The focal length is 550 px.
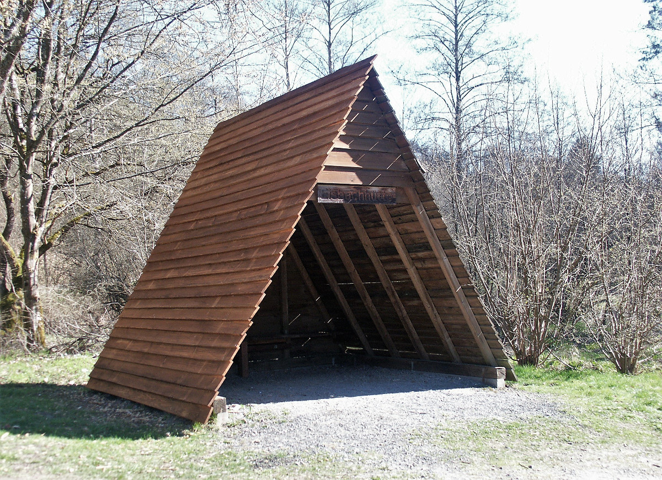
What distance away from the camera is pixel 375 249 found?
7512 millimetres

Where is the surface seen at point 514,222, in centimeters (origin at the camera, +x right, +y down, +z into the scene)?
(274, -27, 826)

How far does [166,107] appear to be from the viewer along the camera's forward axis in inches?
416

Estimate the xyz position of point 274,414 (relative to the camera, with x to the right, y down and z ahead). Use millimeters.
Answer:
(-604, 1858, 5898)

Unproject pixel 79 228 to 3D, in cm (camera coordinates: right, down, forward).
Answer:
(-585, -26, 1284)

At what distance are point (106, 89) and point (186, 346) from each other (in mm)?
6163

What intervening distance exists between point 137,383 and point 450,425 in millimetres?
3279

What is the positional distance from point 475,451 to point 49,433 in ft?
11.8

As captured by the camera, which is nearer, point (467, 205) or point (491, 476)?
point (491, 476)

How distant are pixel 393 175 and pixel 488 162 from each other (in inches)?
212

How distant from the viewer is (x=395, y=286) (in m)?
7.77

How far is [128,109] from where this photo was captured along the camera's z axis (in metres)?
10.5

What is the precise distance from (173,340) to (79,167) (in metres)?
5.51

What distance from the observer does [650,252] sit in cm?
769

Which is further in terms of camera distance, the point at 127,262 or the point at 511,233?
the point at 127,262

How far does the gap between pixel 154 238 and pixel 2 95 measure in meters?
3.59

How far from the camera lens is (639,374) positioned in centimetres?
785

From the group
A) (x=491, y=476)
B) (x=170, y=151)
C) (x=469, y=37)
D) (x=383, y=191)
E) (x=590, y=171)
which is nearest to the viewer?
(x=491, y=476)

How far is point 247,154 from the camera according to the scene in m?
6.88

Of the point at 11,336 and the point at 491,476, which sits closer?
the point at 491,476

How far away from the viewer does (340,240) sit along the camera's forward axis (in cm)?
786

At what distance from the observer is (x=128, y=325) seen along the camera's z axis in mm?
6809

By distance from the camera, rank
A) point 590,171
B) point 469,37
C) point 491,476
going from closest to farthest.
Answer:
point 491,476 → point 590,171 → point 469,37
